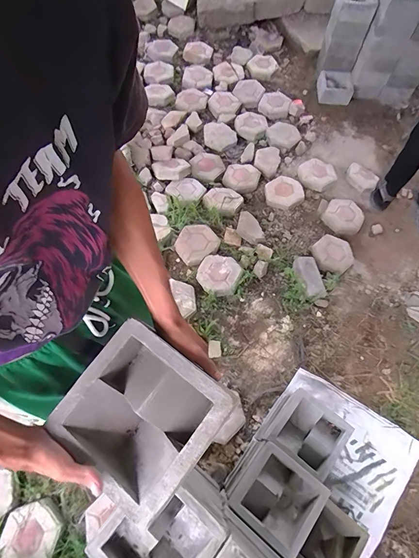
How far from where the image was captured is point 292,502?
3.014 ft

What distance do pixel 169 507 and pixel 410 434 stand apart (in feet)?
3.369

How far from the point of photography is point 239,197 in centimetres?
174.4

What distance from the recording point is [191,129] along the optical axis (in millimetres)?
1999

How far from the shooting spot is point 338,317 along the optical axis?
4.837ft

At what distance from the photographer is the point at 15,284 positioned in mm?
318

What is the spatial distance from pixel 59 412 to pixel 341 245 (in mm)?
1503

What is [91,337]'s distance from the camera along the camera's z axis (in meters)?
0.502

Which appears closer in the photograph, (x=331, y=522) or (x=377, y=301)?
(x=331, y=522)

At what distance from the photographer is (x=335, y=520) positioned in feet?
3.330

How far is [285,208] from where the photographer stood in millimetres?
1762

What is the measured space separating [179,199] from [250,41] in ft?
4.647

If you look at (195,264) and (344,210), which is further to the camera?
(344,210)

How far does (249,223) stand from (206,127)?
780mm

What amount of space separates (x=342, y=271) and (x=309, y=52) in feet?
4.772

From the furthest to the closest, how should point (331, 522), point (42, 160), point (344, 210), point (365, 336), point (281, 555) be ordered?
point (344, 210), point (365, 336), point (331, 522), point (281, 555), point (42, 160)

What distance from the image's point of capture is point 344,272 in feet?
5.362

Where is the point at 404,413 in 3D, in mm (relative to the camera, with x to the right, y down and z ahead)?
(760, 526, 1290)

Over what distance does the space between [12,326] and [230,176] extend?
1.706 m

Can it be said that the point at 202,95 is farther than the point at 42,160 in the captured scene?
Yes

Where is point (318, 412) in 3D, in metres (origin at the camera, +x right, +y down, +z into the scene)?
(0.346, 0.426, 1.053)

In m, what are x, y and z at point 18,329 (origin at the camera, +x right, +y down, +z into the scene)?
(-0.191, 0.050, 0.331)

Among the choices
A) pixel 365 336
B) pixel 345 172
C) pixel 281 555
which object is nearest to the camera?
pixel 281 555
